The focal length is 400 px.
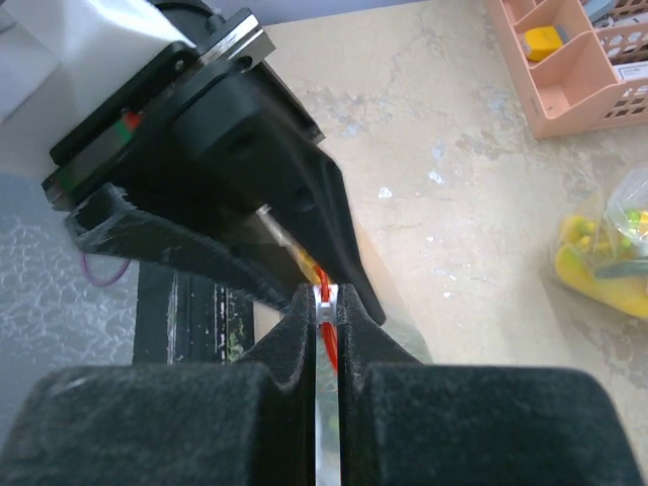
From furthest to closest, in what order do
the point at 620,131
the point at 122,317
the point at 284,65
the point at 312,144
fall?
1. the point at 284,65
2. the point at 620,131
3. the point at 122,317
4. the point at 312,144

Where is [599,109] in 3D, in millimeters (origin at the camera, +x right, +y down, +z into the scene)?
(330, -170, 481)

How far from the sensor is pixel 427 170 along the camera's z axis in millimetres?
528

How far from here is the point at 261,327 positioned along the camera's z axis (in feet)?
1.558

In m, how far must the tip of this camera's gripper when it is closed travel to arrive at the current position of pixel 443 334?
0.338

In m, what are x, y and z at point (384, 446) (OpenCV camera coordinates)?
(0.004, 0.016, 0.033)

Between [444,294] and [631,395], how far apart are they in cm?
21.4

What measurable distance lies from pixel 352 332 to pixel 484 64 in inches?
23.98

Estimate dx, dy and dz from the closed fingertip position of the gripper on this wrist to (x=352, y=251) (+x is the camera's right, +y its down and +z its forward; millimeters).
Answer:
(11, -14, 29)

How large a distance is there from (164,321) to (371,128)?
1.225 feet

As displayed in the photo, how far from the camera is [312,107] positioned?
22.90 inches

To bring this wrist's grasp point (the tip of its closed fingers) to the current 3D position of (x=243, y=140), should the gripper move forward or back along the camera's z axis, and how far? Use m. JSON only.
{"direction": "back", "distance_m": 0.044}

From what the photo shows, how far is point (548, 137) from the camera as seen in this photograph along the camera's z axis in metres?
0.525

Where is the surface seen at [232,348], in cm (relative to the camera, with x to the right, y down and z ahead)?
(-11.7, 11.9, 47.1)

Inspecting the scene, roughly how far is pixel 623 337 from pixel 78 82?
52.9 centimetres

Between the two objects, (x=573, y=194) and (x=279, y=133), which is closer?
(x=279, y=133)

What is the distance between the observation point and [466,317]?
1.495 feet

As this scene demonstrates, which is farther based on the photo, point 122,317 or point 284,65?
point 284,65

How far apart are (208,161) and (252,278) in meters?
0.057

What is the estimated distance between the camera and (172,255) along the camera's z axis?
129 mm

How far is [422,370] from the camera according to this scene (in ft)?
0.113

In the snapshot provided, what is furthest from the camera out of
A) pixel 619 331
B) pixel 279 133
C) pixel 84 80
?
pixel 619 331

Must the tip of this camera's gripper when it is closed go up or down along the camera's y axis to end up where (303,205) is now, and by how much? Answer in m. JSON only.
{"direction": "up", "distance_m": 0.030}

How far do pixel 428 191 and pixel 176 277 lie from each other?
0.340m

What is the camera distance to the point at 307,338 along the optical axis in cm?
9.2

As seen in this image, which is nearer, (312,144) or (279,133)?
(279,133)

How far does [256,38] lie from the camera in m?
0.110
